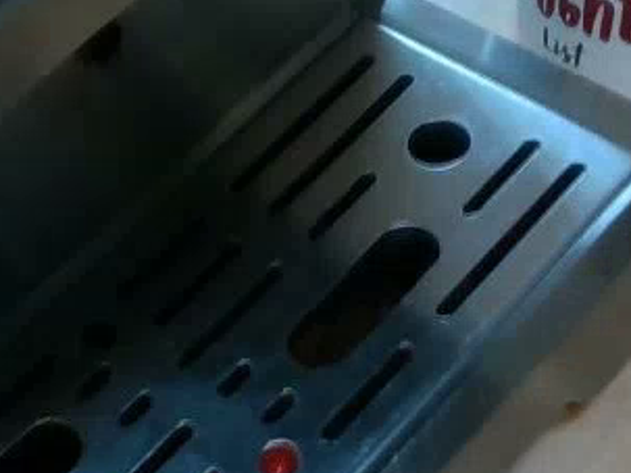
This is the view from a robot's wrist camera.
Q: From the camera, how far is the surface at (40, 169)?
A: 0.344 m
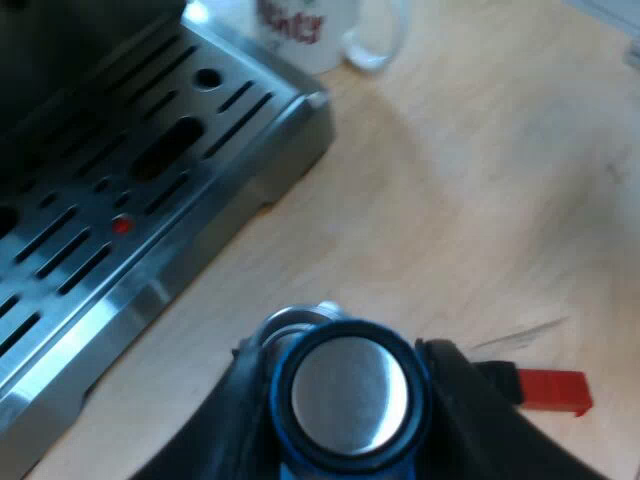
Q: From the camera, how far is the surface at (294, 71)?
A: 0.408 m
